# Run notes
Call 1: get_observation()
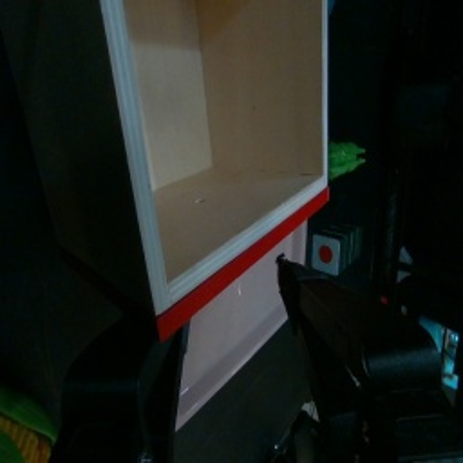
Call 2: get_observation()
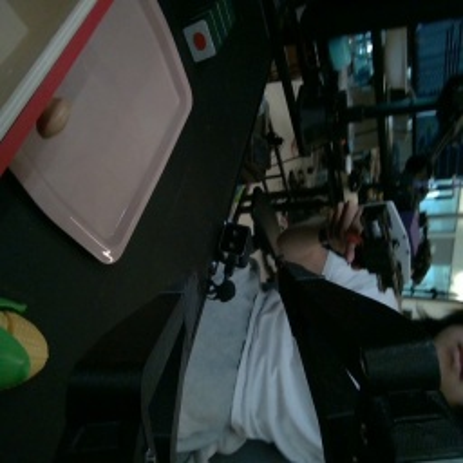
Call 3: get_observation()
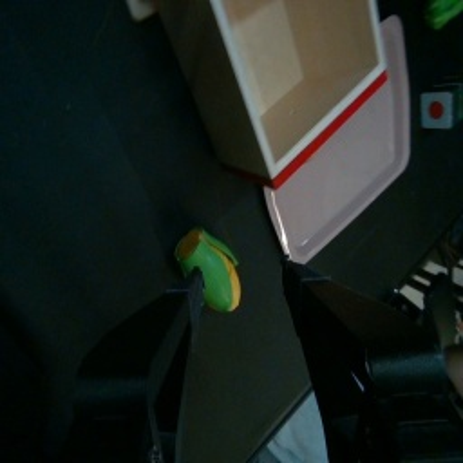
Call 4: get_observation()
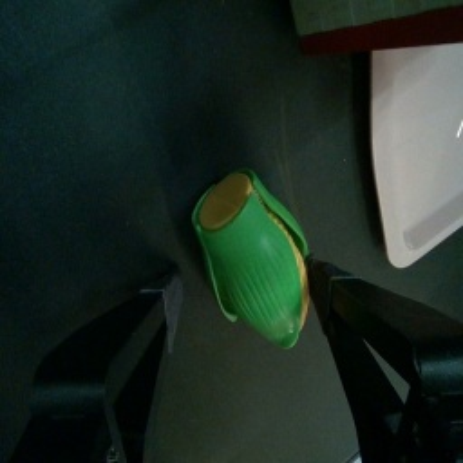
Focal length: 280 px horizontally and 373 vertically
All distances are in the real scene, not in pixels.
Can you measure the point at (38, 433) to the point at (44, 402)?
Roughly 6 millimetres.

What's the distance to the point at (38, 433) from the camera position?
Roughly 69 millimetres.

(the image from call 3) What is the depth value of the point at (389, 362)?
Roughly 72 millimetres.

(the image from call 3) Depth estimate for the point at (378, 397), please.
Roughly 71 millimetres.

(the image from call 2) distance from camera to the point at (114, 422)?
Roughly 69 millimetres.

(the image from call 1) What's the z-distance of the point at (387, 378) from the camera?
Roughly 71 millimetres.

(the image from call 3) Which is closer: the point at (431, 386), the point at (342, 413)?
The point at (431, 386).

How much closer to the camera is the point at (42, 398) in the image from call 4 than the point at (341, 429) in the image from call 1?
31 millimetres.

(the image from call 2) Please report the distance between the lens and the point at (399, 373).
Roughly 71 millimetres.

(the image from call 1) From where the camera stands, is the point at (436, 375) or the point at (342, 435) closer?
The point at (436, 375).

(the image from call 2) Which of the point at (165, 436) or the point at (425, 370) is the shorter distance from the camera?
The point at (425, 370).

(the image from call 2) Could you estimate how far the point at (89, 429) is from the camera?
Roughly 69 millimetres.

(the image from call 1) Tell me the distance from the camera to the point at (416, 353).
Roughly 72 millimetres.

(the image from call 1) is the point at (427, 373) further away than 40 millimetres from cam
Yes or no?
Yes.

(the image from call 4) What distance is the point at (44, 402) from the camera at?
Roughly 69 millimetres.

